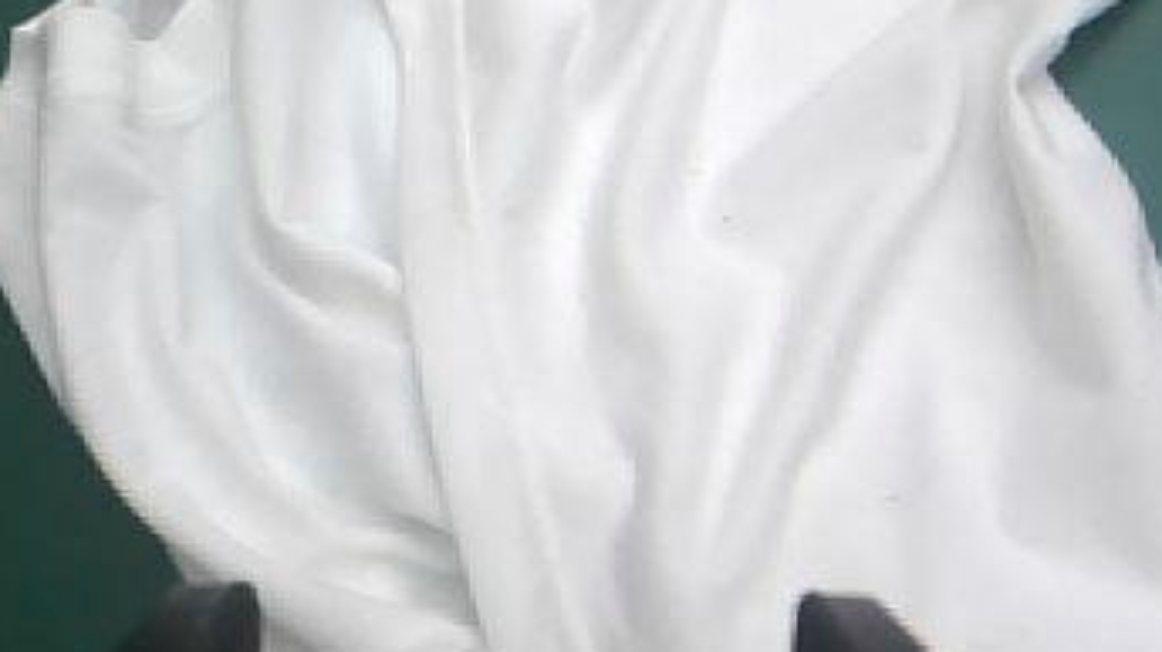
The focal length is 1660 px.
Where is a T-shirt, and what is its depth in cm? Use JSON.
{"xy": [707, 48], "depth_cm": 41.5}
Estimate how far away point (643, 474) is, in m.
0.378
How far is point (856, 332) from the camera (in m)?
0.375
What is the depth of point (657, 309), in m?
0.395
